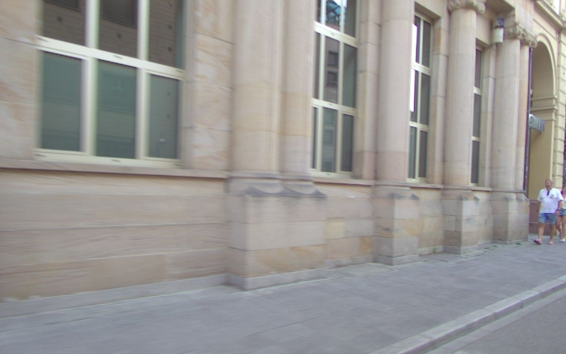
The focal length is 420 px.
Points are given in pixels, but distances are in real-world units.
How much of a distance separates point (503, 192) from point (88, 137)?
11158 mm

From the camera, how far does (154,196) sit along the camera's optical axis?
16.8ft

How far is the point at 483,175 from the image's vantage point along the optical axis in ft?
40.5

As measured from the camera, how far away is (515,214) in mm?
12114

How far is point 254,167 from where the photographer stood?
5835mm

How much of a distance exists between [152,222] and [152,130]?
1226mm

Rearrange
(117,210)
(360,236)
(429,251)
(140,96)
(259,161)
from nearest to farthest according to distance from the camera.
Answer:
(117,210), (140,96), (259,161), (360,236), (429,251)

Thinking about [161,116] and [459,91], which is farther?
[459,91]

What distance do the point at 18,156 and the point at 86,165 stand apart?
67 centimetres

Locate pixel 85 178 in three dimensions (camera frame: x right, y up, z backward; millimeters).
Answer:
(-2218, -13, -4569)

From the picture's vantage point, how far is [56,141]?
15.4 feet

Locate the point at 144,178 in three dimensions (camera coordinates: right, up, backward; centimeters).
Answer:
(-170, -1, -506)

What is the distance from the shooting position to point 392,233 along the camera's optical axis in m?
8.05

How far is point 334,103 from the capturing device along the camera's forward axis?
802 cm

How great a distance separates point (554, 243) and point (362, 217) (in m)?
7.40

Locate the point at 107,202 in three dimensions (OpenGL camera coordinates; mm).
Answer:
(-2026, -280, -4703)

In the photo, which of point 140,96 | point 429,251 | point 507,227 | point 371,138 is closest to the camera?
point 140,96

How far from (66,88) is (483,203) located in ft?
34.9

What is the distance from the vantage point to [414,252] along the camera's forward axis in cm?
843

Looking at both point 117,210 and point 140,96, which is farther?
point 140,96

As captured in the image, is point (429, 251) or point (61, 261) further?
point (429, 251)

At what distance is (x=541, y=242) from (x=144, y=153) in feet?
38.2

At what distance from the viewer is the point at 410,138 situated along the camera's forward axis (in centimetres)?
850
